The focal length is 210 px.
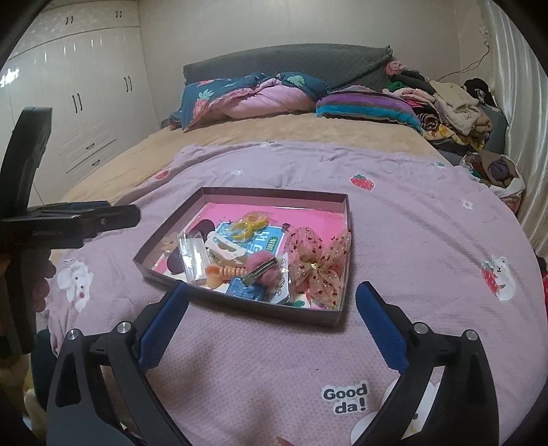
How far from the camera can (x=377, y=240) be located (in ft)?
0.982

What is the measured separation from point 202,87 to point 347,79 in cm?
128.3

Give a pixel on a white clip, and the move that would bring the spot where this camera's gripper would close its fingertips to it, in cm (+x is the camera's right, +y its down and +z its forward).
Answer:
(225, 248), offset (-6.7, -0.4, 16.2)

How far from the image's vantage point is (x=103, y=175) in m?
0.861

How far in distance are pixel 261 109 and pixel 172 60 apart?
6.135 feet

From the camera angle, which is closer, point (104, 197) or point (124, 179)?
point (104, 197)

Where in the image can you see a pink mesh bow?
[316,264]

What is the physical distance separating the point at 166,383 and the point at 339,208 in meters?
0.378

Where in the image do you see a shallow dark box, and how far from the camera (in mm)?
(328, 317), 198 mm

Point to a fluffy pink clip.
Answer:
(261, 265)

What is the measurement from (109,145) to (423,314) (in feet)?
9.099

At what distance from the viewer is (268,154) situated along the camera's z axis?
1.987 ft

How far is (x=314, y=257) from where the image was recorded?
258 millimetres

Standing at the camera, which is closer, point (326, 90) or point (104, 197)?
point (104, 197)

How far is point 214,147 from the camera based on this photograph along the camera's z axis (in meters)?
0.750

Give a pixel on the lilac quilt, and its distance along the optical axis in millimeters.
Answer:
[428, 223], 306 millimeters

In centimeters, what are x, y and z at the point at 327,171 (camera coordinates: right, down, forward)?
(13.5, -13.4, 49.4)

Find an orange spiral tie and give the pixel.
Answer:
(227, 273)

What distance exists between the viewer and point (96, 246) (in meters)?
0.370

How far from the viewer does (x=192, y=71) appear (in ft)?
5.773

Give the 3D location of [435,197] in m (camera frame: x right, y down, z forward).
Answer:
(0.367, -0.063, 0.367)

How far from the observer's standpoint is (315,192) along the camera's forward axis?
1.210ft

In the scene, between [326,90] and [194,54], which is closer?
[326,90]
